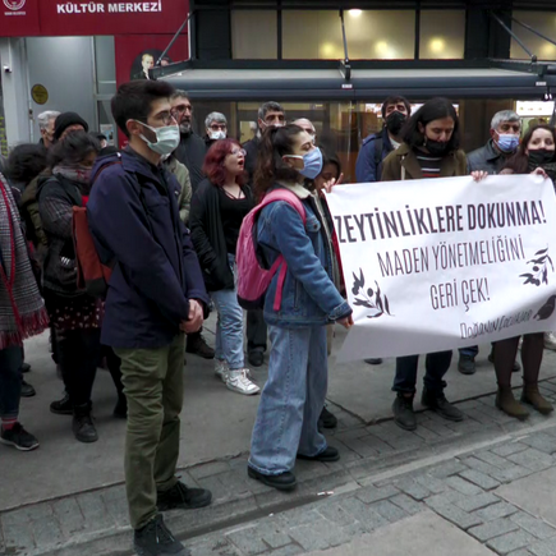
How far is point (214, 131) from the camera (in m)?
7.309
